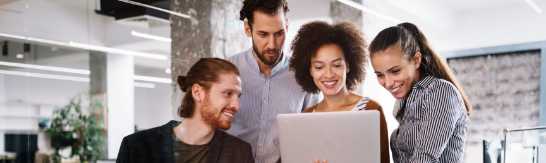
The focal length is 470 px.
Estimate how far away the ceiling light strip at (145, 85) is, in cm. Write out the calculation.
Edge pixels: (133, 84), (155, 86)
True size: about 16.6 cm
Apparent size = sqrt((155 - 133)^2 + (86 - 84)^2) = 22 px
Depth = focal length * true size / apparent size = 470 * 16.6 / 22 = 354.6 cm
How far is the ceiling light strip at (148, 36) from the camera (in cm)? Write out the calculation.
Edge pixels: (130, 32), (171, 41)
True size: about 33.4 cm
Apparent size = sqrt((171 - 130)^2 + (41 - 32)^2) = 42 px
Depth = focal length * true size / apparent size = 470 * 33.4 / 42 = 373.8 cm
